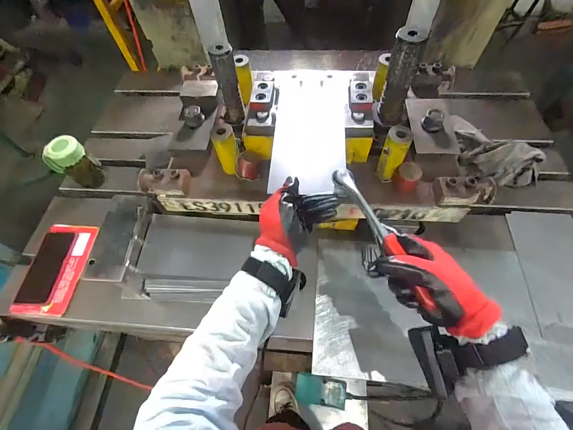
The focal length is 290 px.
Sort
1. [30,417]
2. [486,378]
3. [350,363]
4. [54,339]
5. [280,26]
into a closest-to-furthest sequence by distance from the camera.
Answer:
[486,378]
[350,363]
[54,339]
[30,417]
[280,26]

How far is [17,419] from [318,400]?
104.8 centimetres

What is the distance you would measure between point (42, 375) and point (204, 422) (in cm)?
122.5

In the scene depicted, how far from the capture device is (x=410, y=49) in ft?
1.42

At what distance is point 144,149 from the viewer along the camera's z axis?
0.82 m

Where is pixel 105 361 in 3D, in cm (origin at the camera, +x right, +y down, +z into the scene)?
(-85.6, 69.1, 136.4)

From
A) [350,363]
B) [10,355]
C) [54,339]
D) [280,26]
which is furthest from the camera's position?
[280,26]

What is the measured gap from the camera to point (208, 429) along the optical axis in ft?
0.86

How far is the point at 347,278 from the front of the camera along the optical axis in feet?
1.93

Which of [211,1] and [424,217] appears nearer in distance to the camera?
[424,217]

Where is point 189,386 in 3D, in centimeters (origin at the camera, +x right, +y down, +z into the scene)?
(-9.8, 17.4, 29.2)

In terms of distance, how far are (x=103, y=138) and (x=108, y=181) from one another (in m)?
0.15

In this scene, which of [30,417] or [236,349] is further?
[30,417]

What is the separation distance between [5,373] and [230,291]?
108.5cm

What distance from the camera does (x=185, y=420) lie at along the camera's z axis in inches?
10.35

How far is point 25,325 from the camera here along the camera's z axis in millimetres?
652

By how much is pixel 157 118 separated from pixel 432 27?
0.83 metres

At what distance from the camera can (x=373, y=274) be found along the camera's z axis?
1.182 feet

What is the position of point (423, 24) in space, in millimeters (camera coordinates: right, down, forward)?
(415, -579, 876)

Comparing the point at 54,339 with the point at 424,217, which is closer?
the point at 424,217

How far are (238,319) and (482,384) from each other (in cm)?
25.9

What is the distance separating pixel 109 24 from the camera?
3.266 feet

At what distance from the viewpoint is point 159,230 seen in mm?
562
